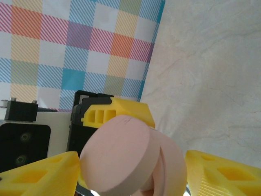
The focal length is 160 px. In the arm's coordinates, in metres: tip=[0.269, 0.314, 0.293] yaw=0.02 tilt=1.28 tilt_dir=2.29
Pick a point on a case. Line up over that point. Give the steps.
Case: at (122, 164)
Where the gripper would land: (131, 159)
Error right in the image ≈ 0.019 m (as if seen from straight overhead; perspective puts the point's pixel left of the landing spot)
Error up in the image ≈ -0.002 m
Image right, in the arm's axes = (cos(yaw), sin(yaw)) = (cos(0.02), sin(0.02)) = (1.000, 0.020)
Image up, in the arm's axes = (-sin(yaw), cos(yaw)) = (-0.020, 1.000)
Move = error right * image right + error up * image up = 0.019 * (1.000, 0.020) + (-0.002) * (-0.020, 1.000) = (0.019, -0.002) m
New position = tip + move = (0.269, 0.314) + (0.019, -0.002) = (0.288, 0.312) m
Distance to move = sqrt(0.019^2 + (-0.002)^2) = 0.019 m
Lined up to begin with (within 0.02 m)? 0.019 < 0.02, so yes
